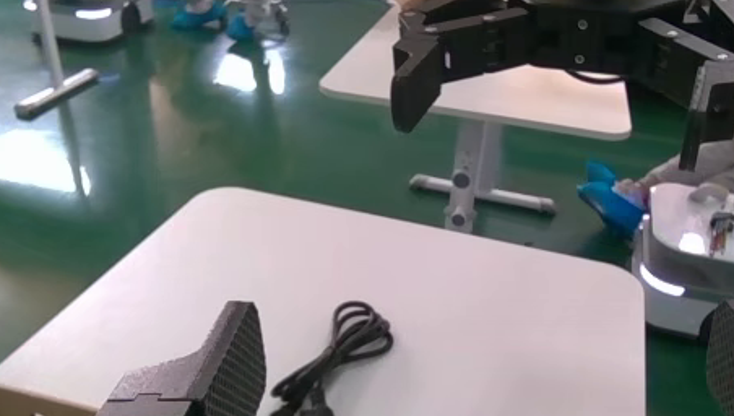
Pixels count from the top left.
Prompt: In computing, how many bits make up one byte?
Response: Eight bits

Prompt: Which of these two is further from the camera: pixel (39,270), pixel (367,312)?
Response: pixel (39,270)

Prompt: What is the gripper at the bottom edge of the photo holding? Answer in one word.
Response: Nothing

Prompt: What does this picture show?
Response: A bundled black cable lies on a white table between dark gripper fingers, with another white table, a second gripper and wheeled machines on a shiny green floor beyond.

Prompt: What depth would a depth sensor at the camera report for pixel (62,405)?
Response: around 0.56 metres

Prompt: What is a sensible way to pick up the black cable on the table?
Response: Grip the bundled loops gently

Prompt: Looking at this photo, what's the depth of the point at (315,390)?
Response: around 0.65 metres

